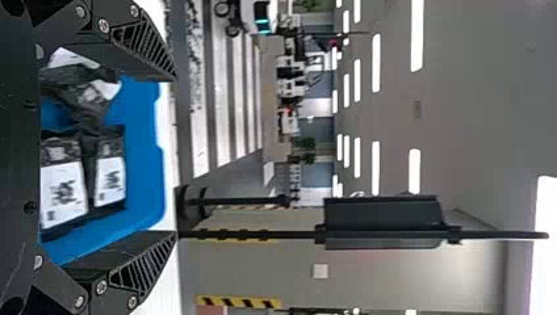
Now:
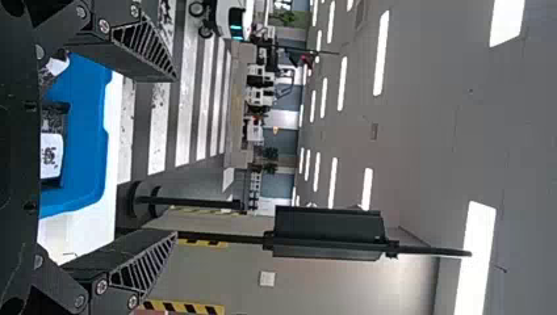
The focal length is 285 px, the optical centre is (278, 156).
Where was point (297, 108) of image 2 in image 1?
[329, 94]
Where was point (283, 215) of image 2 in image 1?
[332, 208]
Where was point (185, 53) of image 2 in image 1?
[215, 54]
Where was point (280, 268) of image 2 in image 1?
[333, 260]
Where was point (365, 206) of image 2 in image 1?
[415, 189]
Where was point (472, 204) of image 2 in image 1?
[542, 179]
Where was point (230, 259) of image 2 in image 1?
[281, 253]
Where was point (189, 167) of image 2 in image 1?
[231, 166]
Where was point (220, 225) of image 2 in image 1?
[267, 221]
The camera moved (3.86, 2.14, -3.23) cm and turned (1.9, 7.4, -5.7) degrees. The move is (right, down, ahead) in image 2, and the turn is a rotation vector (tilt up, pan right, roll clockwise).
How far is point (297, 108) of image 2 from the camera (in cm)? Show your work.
In image 1: (329, 94)
Lens distortion: small
Without the rotation = (329, 94) rotated by (-1.9, -7.4, 5.7) degrees = (297, 108)
Disparity in x = 297 − 297 = 0 px, too small to triangulate
Estimated depth ≈ 1236.1 cm
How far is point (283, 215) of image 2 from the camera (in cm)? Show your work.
In image 1: (332, 208)
Lens distortion: small
Without the rotation = (332, 208) rotated by (-1.9, -7.4, 5.7) degrees = (289, 220)
Disparity in x = 289 − 283 = 6 px, too small to triangulate
Estimated depth ≈ 181.9 cm
